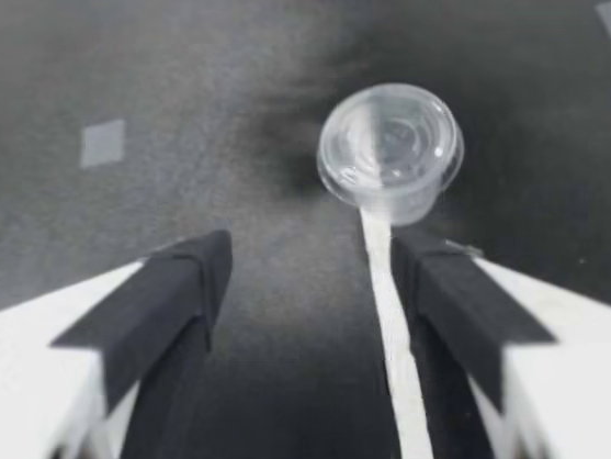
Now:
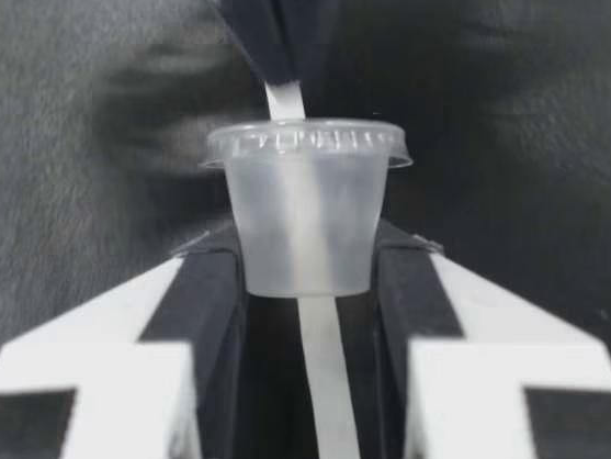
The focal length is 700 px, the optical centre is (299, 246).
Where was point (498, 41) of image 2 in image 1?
[502, 90]
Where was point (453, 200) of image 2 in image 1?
[473, 189]
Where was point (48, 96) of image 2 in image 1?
[194, 131]
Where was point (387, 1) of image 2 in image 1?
[427, 67]
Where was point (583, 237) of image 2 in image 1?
[561, 209]
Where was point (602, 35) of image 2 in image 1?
[572, 85]
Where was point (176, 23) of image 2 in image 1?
[282, 84]
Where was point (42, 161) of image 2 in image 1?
[190, 173]
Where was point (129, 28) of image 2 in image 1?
[250, 87]
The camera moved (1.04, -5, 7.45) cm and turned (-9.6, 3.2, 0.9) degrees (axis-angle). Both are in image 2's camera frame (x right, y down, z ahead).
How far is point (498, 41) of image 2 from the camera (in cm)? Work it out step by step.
In image 1: (502, 90)
Lens distortion: small
Corrected for the turn = (502, 90) rotated by (9.6, -3.2, -0.9) degrees = (466, -39)
Disparity in y = -39 - 41 = -80 px
Pixels from centre = -39 - 246 = -285 px
Depth = (focal length × move down - pixels from centre × move ahead) / disparity = (700 × (-5) - (-285) × 7.45) / (-80) = (-3500 - (-2123.25)) / (-80) = -1376.75 / (-80) = 17.2 cm
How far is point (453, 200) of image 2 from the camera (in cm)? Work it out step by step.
In image 1: (473, 189)
Lens distortion: small
Corrected for the turn = (473, 189) rotated by (9.6, -3.2, -0.9) degrees = (434, 67)
Disparity in y = 67 - 200 = -133 px
Pixels from centre = 67 - 246 = -179 px
Depth = (focal length × move down - pixels from centre × move ahead) / disparity = (700 × (-5) - (-179) × 7.45) / (-133) = (-3500 - (-1333.55)) / (-133) = -2166.45 / (-133) = 16.3 cm
